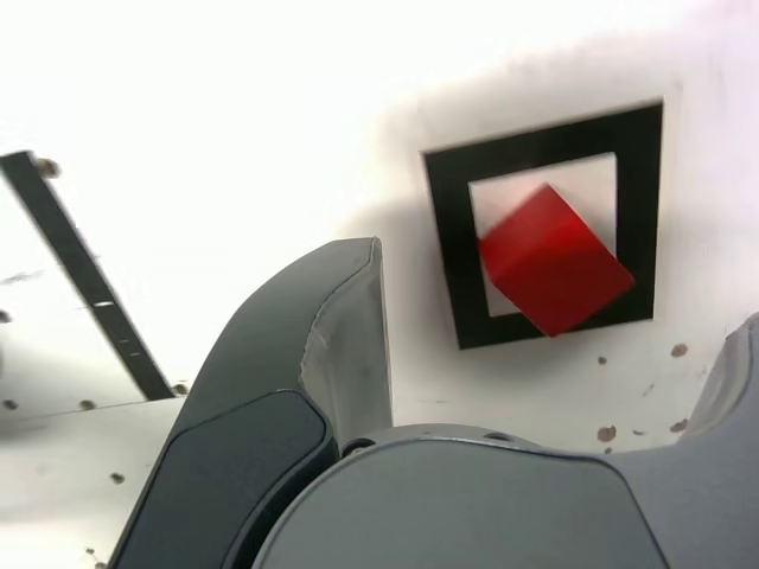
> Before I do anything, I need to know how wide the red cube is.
roughly 3.9 centimetres
